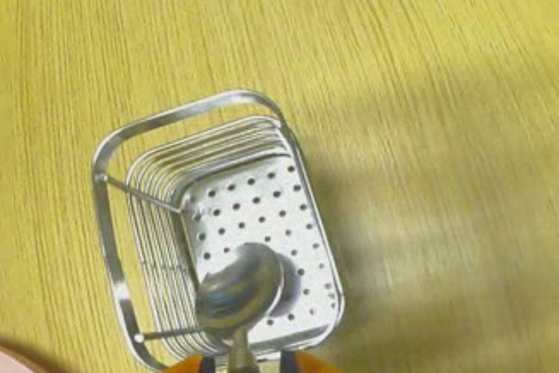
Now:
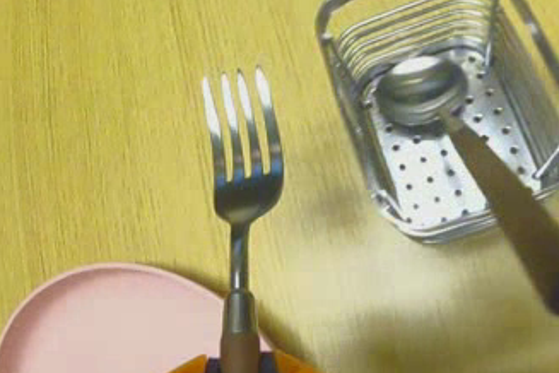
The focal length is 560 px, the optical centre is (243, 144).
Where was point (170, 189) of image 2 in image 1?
[11, 264]
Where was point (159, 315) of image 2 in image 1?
out of view
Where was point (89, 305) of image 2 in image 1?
out of view
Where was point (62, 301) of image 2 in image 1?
out of view
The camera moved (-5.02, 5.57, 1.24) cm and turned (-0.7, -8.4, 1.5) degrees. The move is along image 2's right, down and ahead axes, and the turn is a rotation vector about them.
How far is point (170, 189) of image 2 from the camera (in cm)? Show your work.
Same point in image 1: (11, 264)
Lens distortion: too large to triangulate
Depth by eye ≈ 31.3 cm
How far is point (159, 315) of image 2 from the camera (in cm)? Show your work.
Same point in image 1: out of view, so can't triangulate
Depth by eye ≈ 27.9 cm
